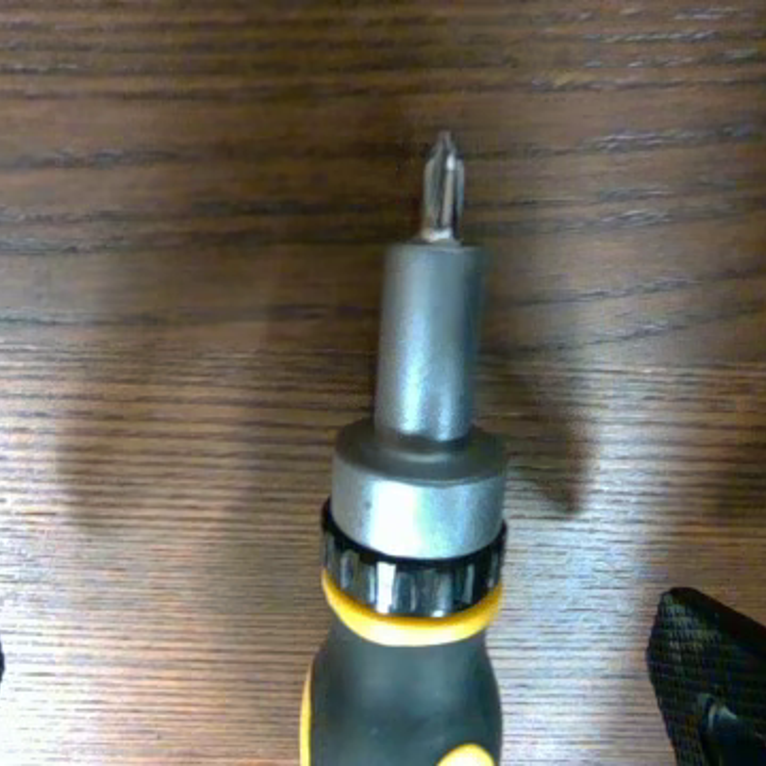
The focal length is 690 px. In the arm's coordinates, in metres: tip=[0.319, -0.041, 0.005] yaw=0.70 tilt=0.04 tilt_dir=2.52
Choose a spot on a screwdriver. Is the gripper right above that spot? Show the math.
Screwdriver: at (401, 709)
Going straight down, the gripper lands at: (323, 628)
Offset right in the image ~ 0.010 m
Offset up in the image ~ -0.005 m
Image right, in the arm's axes = (cos(yaw), sin(yaw)) = (cos(0.70), sin(0.70)) = (0.765, 0.644)
Image up, in the arm's axes = (-sin(yaw), cos(yaw)) = (-0.644, 0.765)
Move = offset right * image right + offset up * image up = 0.010 * (0.765, 0.644) + (-0.005) * (-0.644, 0.765) = (0.011, 0.003) m
Goal = tip + move = (0.319, -0.041) + (0.011, 0.003) = (0.330, -0.038) m
Length of the move = sqrt(0.011**2 + 0.003**2) = 0.011 m
Lined up (within 0.02 m)? 0.011 < 0.02, so yes
